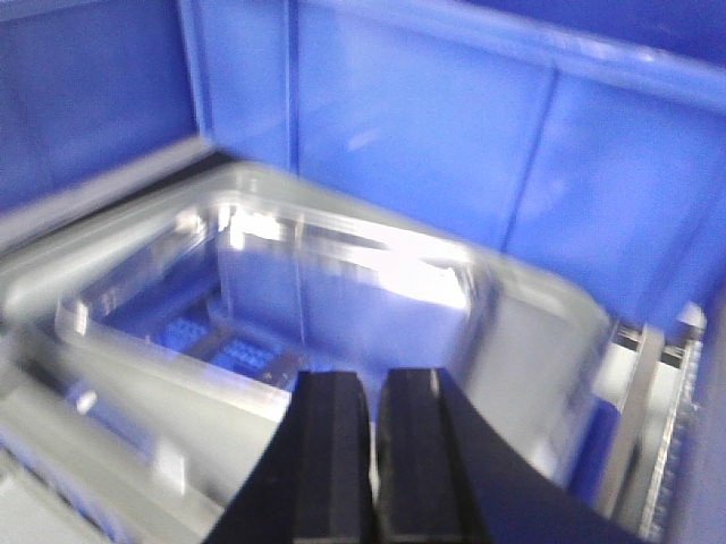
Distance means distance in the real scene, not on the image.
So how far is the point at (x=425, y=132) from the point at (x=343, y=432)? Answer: 13.0 inches
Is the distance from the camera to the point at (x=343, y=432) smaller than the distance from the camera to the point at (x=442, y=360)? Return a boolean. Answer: true
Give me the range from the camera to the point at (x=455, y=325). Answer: 14.7 inches
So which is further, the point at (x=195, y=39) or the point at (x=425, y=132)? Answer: the point at (x=195, y=39)
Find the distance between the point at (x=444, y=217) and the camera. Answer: 16.7 inches
